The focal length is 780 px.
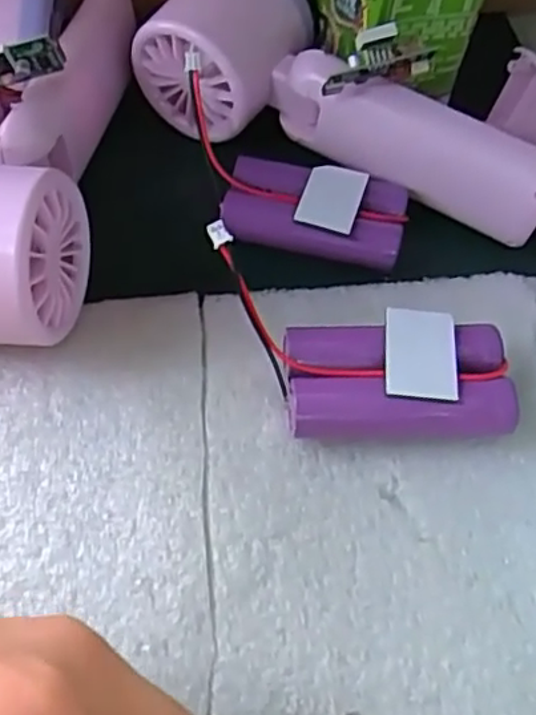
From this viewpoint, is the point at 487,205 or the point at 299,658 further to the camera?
the point at 487,205

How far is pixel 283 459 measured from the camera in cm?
24.1

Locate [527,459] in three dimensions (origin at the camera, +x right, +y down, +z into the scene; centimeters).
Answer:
(7.8, 3.0, 24.7)

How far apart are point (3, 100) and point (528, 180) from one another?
185 millimetres

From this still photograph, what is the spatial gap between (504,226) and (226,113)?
0.114 metres

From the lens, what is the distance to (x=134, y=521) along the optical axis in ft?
0.746

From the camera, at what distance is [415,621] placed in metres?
0.222

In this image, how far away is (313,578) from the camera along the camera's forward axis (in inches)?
8.84

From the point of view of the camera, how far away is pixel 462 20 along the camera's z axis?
0.280 meters

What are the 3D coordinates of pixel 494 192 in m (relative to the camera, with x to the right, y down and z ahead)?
(0.080, -0.059, 0.283)

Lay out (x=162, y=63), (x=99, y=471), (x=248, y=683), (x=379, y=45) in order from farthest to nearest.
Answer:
(x=162, y=63)
(x=379, y=45)
(x=99, y=471)
(x=248, y=683)

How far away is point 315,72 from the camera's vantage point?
290mm

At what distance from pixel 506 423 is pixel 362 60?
13.2cm

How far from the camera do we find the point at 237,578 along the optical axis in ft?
0.730

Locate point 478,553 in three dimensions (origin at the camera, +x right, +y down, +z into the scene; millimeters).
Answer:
(59, 56, 233)

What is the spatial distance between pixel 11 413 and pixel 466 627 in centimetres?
14.6

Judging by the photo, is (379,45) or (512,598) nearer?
(512,598)

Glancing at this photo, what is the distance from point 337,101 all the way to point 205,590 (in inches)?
6.90

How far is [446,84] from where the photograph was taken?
0.303 m

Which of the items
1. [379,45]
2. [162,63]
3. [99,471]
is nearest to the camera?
[99,471]

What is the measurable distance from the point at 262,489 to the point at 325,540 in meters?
0.023

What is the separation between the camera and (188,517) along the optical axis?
22.9 cm
